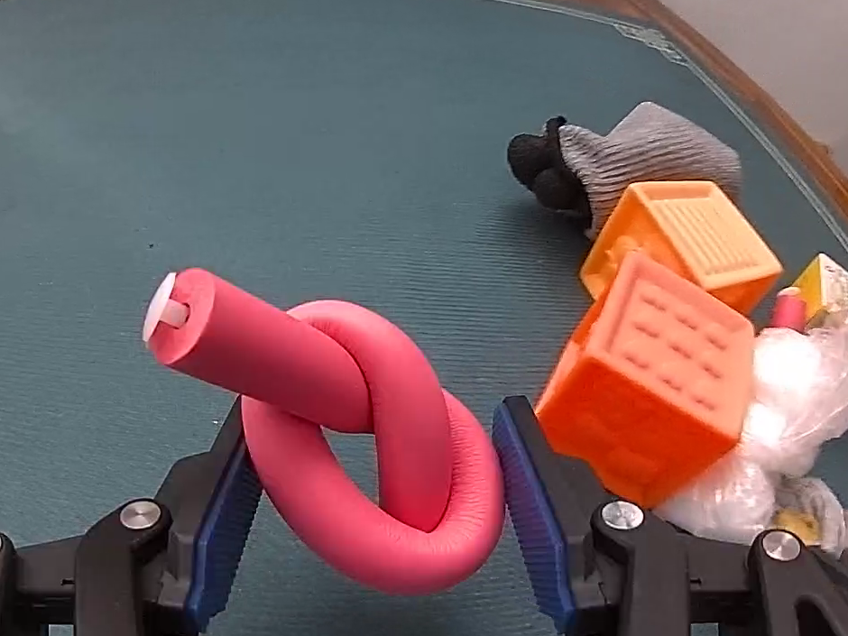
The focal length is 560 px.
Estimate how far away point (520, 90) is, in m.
0.35
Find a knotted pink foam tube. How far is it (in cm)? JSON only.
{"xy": [310, 368], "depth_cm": 9.0}
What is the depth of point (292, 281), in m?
0.20
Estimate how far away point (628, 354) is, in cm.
14.1
